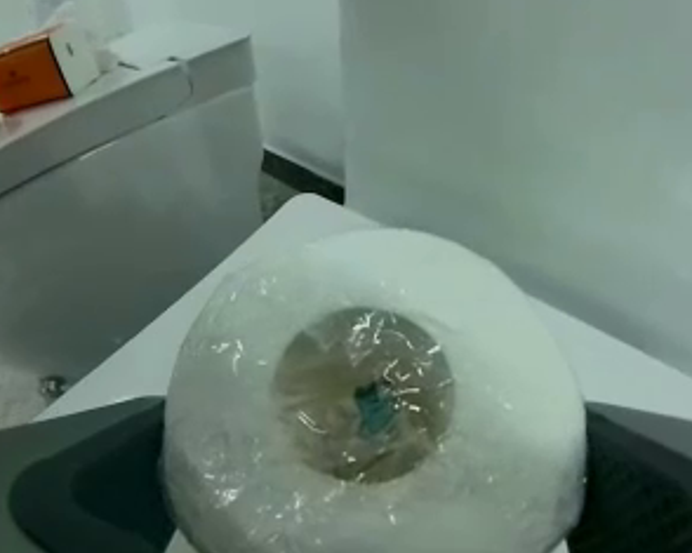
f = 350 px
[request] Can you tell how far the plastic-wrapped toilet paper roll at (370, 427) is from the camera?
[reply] 72 mm
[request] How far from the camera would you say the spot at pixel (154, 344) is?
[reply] 209 mm
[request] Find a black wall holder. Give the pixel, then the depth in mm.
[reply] Black wall holder not found
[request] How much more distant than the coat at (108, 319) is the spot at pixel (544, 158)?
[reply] Not in view
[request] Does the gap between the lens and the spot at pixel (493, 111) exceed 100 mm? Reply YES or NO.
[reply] YES
